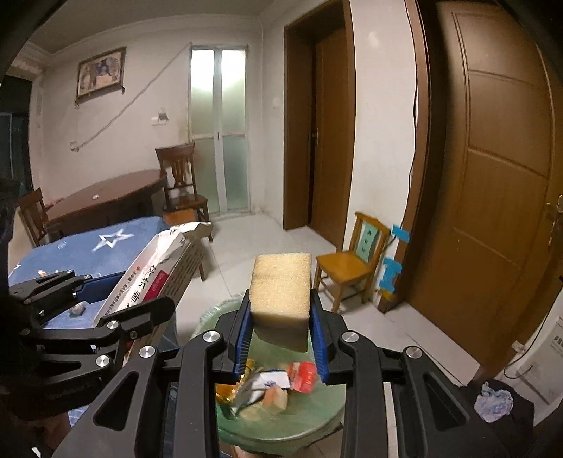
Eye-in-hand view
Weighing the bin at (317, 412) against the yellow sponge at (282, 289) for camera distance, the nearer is the yellow sponge.
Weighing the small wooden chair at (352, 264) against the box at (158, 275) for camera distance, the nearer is the box.
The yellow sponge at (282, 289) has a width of 0.030 metres.
